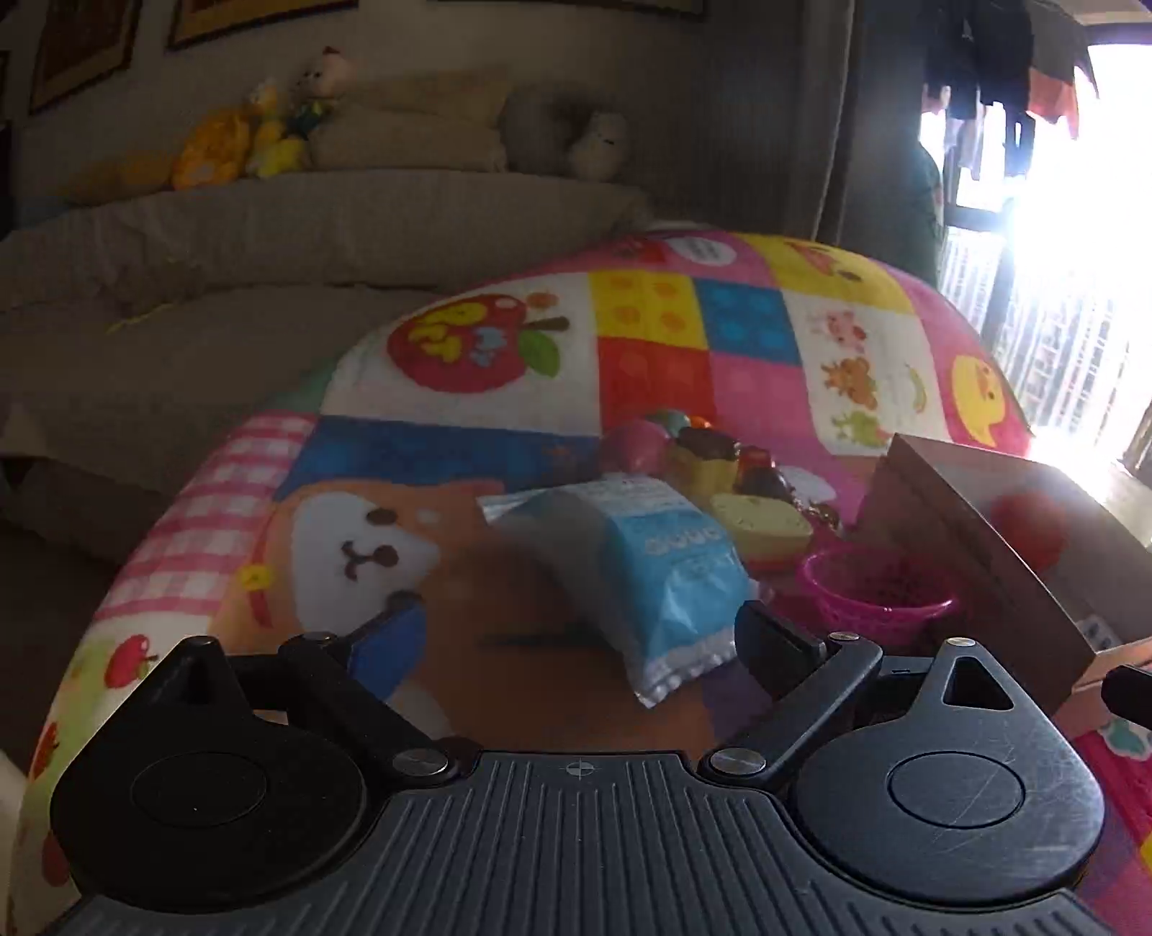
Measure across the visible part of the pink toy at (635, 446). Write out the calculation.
Actual span ≈ 3.9 cm
Edge pixels: (601, 444), (667, 448)
Apparent span = √((667 − 601)² + (448 − 444)²) = 66 px
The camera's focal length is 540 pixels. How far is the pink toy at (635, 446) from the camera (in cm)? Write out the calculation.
Depth = focal length × actual span ÷ apparent span = 540 × 3.9 ÷ 66 = 31.9 cm
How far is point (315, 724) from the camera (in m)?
0.070
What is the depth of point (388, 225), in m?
1.033
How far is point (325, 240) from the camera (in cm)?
103.5
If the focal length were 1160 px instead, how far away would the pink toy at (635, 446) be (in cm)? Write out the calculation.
Depth = focal length × actual span ÷ apparent span = 1160 × 3.9 ÷ 66 = 68.5 cm
